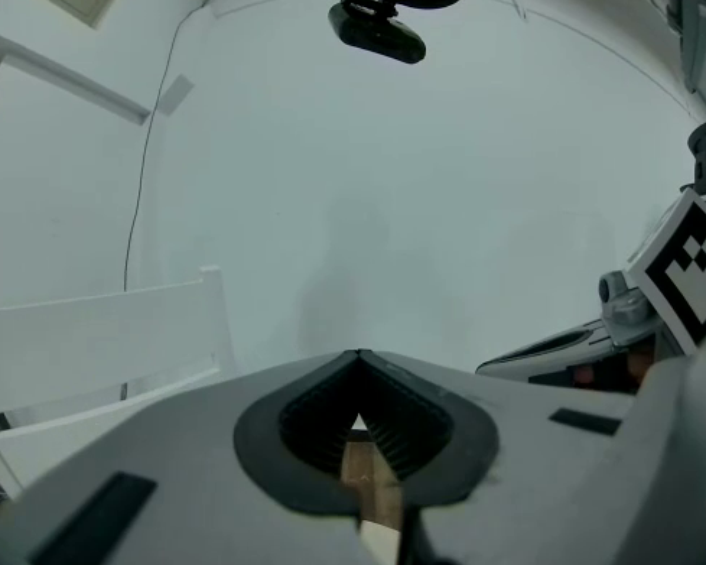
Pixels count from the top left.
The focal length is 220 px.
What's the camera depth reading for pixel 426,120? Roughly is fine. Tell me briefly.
Around 59 cm.
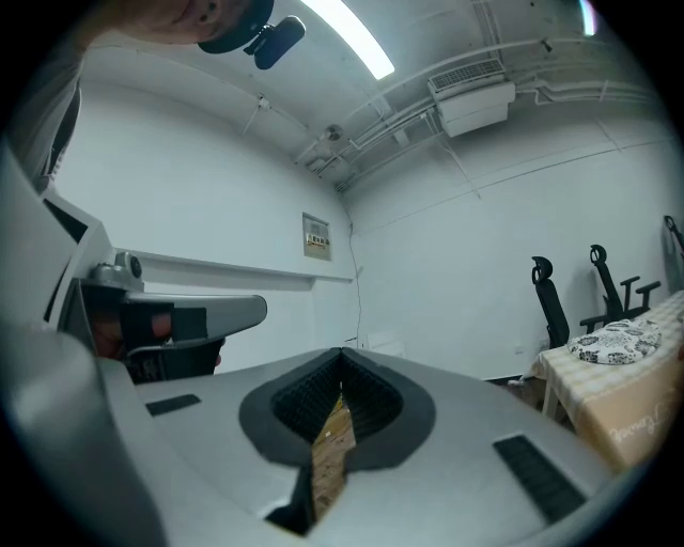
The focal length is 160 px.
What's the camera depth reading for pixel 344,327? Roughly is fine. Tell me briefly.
Around 190 cm.
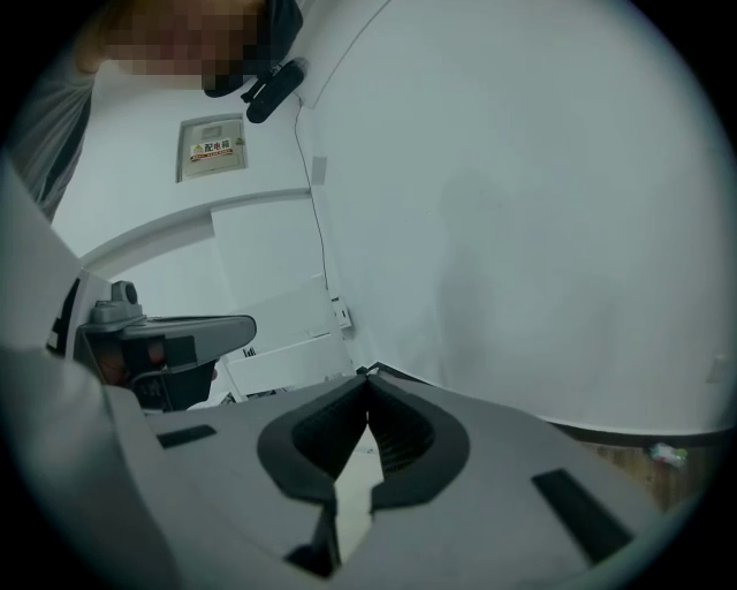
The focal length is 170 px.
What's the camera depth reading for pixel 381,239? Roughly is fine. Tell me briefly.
Around 81 cm.
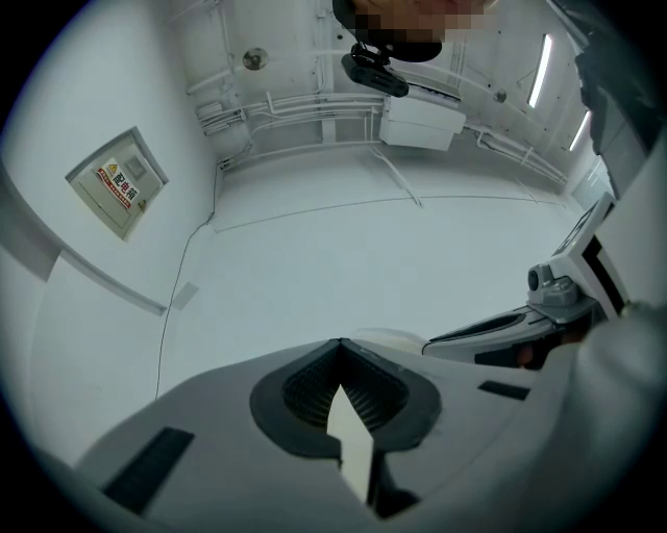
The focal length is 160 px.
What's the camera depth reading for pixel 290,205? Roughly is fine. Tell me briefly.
Around 109 cm.
